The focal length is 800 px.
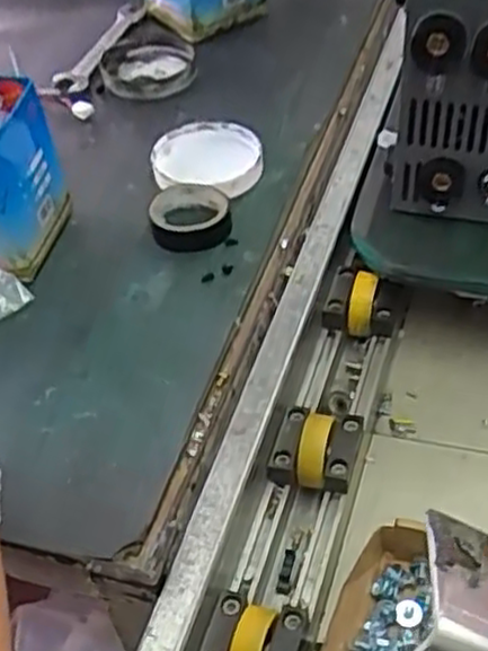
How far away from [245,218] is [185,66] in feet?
0.707

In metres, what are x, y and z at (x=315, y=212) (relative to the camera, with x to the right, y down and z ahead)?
(0.055, -0.081, 0.630)

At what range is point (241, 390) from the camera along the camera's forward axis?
1.671 feet

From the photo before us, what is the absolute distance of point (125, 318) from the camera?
1.850 feet

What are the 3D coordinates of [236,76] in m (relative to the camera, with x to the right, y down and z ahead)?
(-0.005, -0.218, 0.787)

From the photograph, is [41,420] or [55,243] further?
[55,243]

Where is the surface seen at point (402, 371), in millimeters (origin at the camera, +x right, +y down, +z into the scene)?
(121, 36, 610)

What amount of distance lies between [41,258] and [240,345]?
0.553 feet

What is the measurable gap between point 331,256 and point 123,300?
161 millimetres

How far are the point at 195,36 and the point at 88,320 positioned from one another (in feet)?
1.161

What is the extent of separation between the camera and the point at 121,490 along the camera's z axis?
0.461 metres

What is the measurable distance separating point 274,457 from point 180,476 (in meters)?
0.062

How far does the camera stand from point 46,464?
0.482 meters

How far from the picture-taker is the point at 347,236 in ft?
2.046

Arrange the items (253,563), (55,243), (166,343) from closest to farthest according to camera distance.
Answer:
(253,563), (166,343), (55,243)

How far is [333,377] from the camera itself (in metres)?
0.582

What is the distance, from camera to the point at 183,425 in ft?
1.635

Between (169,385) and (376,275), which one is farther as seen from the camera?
(376,275)

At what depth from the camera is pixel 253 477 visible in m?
0.492

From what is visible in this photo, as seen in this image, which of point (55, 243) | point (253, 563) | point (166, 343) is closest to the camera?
point (253, 563)

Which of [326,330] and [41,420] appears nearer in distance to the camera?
[41,420]

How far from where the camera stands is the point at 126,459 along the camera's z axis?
19.11 inches

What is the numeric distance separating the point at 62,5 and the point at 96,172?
0.269 metres
